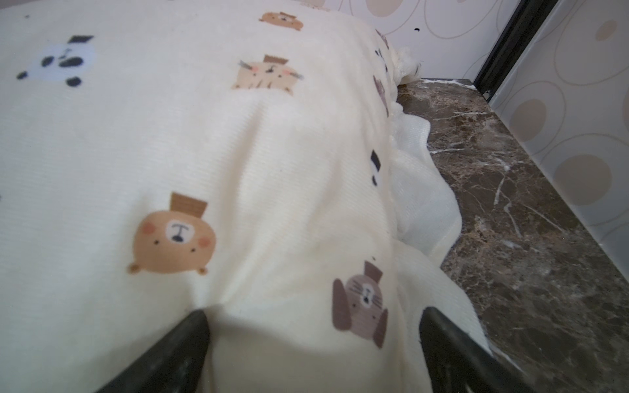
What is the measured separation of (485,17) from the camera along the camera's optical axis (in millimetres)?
341

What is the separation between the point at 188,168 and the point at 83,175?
0.114 ft

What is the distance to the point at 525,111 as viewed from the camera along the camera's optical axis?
341mm

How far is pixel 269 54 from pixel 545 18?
0.433 meters

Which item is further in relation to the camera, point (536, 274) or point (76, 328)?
point (536, 274)

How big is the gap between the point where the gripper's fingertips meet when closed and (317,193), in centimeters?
5.2

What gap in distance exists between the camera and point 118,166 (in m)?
0.082

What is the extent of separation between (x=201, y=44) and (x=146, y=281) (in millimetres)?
111

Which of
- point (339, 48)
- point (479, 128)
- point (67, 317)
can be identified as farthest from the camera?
point (479, 128)

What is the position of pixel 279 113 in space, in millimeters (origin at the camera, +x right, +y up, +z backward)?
(-16, 37, -106)

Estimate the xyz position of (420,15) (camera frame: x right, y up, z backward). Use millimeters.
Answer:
(169, 262, -343)

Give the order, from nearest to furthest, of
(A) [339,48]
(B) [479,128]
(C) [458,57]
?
1. (A) [339,48]
2. (B) [479,128]
3. (C) [458,57]

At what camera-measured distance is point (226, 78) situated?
0.348 feet

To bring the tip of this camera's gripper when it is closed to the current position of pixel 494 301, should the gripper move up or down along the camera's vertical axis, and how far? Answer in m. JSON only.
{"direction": "down", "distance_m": 0.025}

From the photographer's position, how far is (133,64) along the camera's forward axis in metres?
0.101

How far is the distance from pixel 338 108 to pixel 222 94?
0.206 feet

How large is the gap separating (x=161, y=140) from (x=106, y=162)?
19mm

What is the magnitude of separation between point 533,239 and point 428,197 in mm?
108

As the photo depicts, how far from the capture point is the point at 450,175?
0.242 m

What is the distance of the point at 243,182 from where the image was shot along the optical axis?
0.307 ft

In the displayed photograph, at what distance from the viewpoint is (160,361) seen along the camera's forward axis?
0.063m

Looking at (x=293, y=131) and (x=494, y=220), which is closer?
(x=293, y=131)

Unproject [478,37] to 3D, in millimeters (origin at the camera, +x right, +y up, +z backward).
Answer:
(273, 242, -360)

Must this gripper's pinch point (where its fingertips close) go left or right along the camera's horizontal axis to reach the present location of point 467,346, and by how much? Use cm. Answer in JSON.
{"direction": "right", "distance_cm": 5.0}

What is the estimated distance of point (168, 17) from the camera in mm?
125

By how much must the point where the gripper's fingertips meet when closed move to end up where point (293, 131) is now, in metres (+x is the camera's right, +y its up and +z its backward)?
(-0.010, 0.079, -0.010)

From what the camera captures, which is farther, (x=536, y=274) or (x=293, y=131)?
(x=536, y=274)
